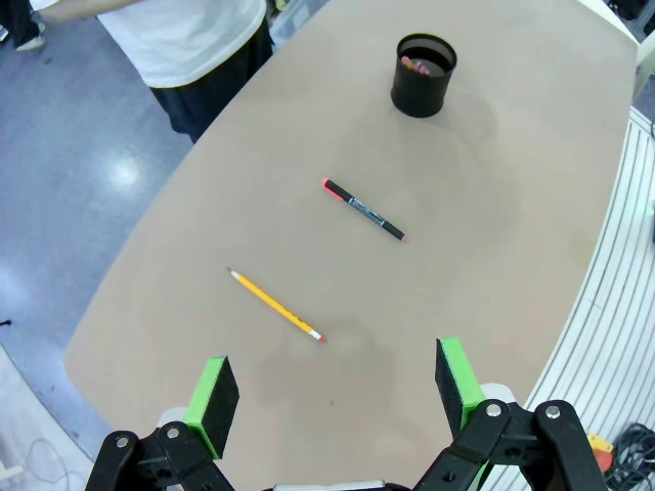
| further back: the point at [75, 99] or the point at [325, 472] | the point at [75, 99] |
| depth of the point at [392, 69] | 21.4 in |
| sensor-to-black pen seen at [362, 211] distance | 19.2 in |
| the yellow pencil seen at [275, 304] / the point at [349, 30] distance | 18.8 in |
| the yellow pencil seen at [275, 304] z-depth | 18.5 in |
| Euclidean distance the point at [392, 69] to the black pen seen at [362, 211] | 10.0 in |
| more remote of the point at [402, 413] and the point at [118, 123] | the point at [118, 123] |
